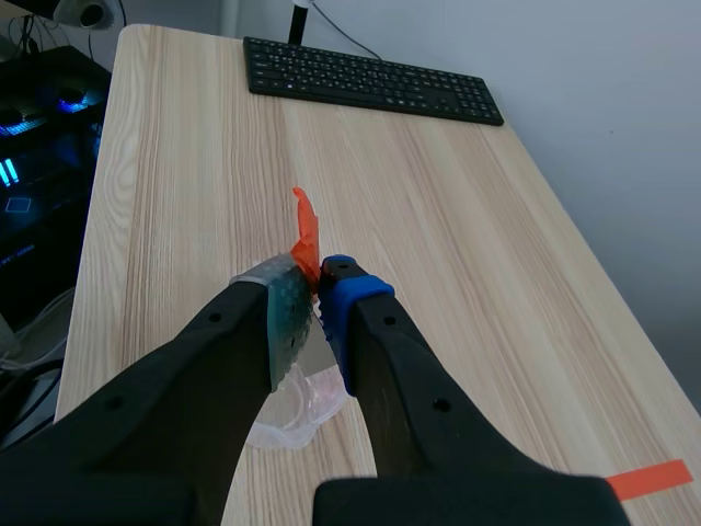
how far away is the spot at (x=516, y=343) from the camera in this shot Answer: 44.4 cm.
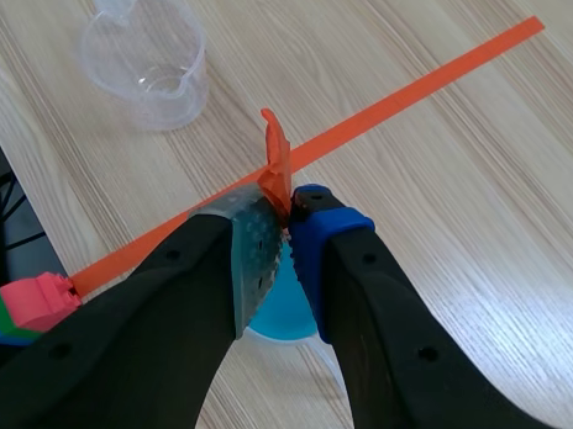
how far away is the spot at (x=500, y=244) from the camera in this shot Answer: 42.7 cm.
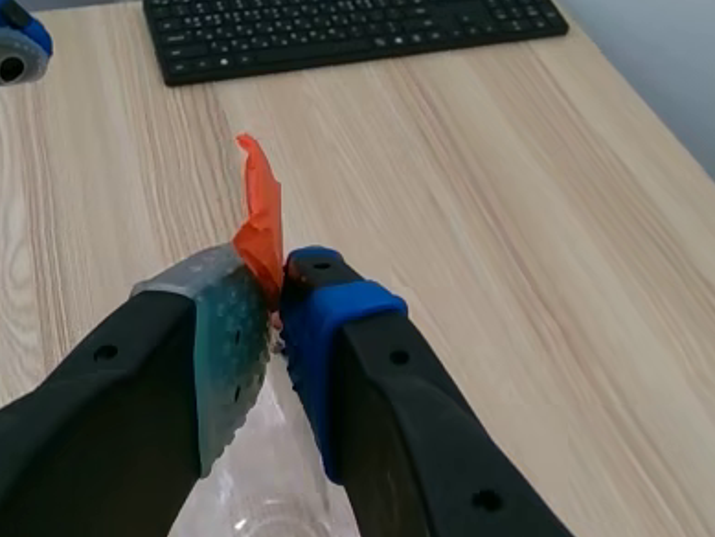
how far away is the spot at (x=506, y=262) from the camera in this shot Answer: 55.0 cm.
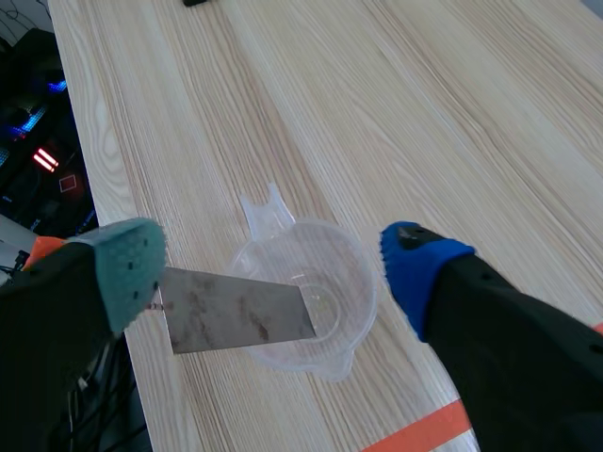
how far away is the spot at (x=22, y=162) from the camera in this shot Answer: 71.0 cm.
